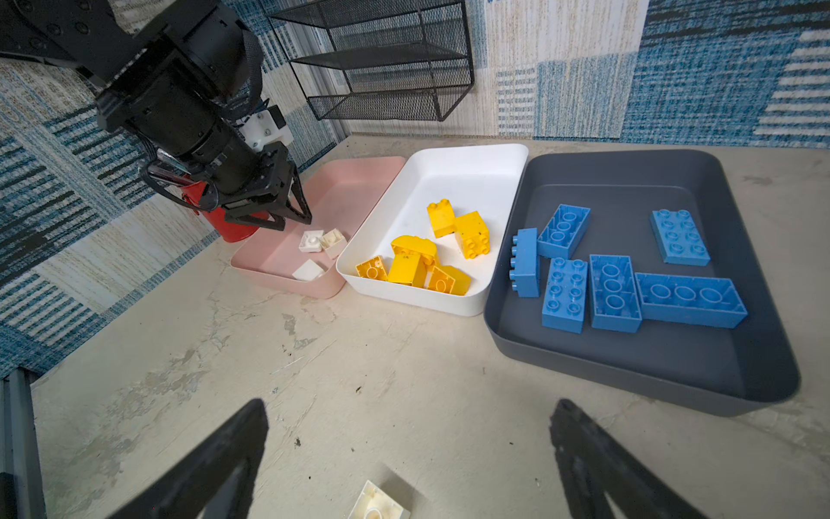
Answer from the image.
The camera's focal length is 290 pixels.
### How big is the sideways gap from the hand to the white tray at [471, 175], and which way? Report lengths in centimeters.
Right: 10.4 cm.

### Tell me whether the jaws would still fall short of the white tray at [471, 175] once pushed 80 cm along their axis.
No.

